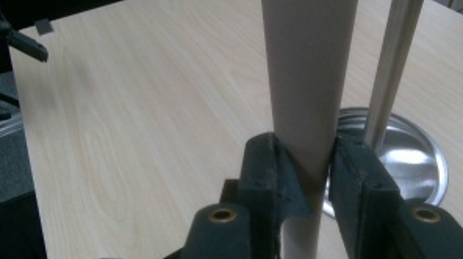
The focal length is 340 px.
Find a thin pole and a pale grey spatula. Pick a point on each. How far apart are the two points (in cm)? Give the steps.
Thin pole: at (402, 36), depth: about 22.8 cm
Pale grey spatula: at (308, 44), depth: about 7.0 cm
Offset across the image: about 9.4 cm
Depth offset = 22.8 - 7.0 = 15.8 cm
Straight-line distance = sqrt(offset across the image^2 + depth offset^2) = sqrt(9.4^2 + 15.8^2) = 18.4 cm
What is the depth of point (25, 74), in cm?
44.1
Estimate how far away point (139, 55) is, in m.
0.459
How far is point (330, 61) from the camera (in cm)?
7.3
